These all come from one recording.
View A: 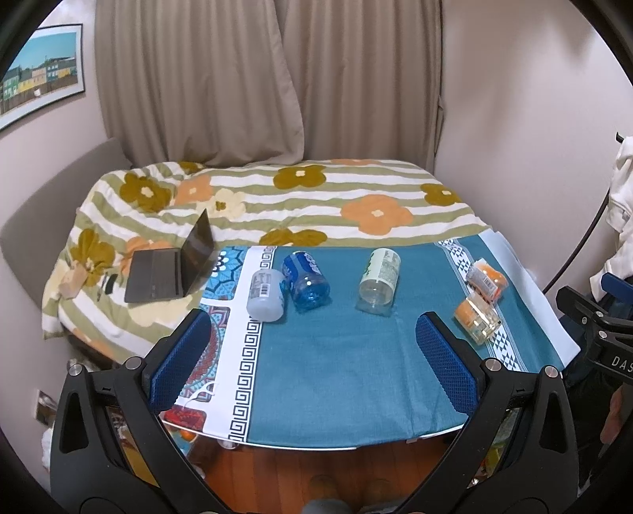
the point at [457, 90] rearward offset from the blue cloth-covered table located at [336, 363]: 69.8 centimeters
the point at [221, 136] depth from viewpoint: 133.3 centimeters
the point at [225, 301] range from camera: 42.9 centimeters
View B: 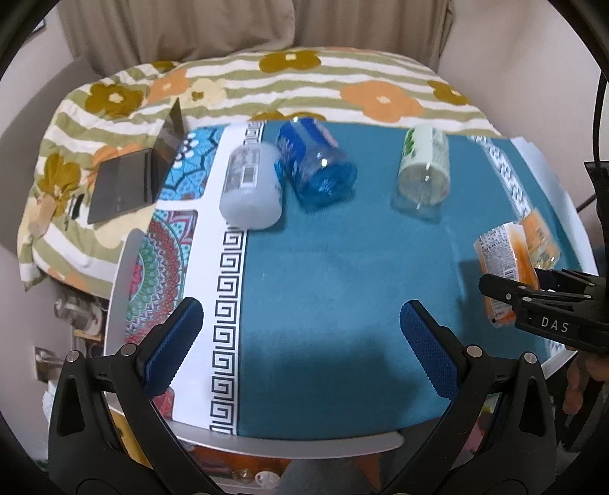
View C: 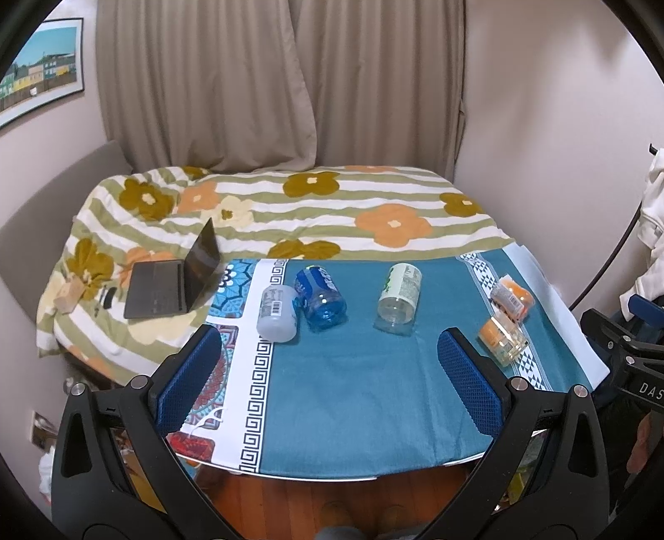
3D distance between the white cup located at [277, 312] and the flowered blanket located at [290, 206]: 76.7 centimeters
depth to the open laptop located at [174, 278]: 76.4 centimeters
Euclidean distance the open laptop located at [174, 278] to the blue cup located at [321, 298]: 64.5 centimeters
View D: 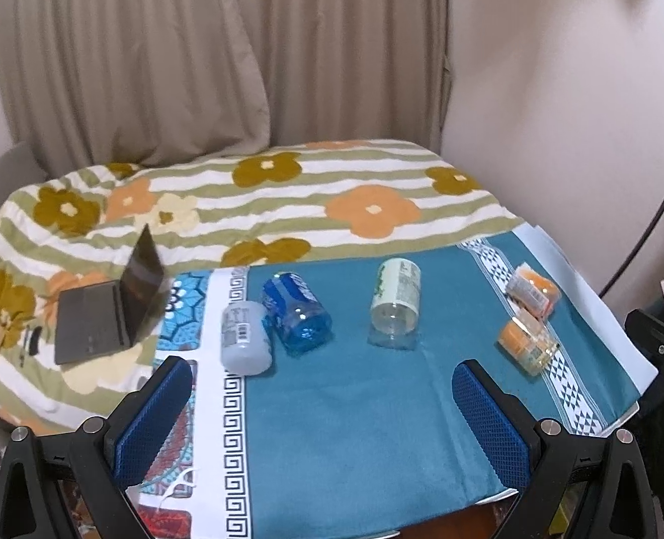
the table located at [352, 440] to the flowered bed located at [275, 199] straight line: 83.3 centimeters
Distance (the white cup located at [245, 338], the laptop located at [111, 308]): 59.3 centimeters
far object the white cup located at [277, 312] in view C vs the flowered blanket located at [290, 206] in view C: the flowered blanket
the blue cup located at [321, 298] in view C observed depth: 38.7 centimeters
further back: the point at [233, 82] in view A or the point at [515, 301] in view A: the point at [233, 82] in view A
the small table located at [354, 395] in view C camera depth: 33.1 centimeters
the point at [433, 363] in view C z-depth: 36.0 centimeters
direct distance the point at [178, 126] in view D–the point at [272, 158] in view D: 51.3 centimeters
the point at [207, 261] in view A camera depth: 79.6 centimeters
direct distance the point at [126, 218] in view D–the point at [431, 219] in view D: 106.0 centimeters
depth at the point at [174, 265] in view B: 22.7 centimeters
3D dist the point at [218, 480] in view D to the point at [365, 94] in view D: 157.7 centimeters
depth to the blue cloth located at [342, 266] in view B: 22.6 centimeters
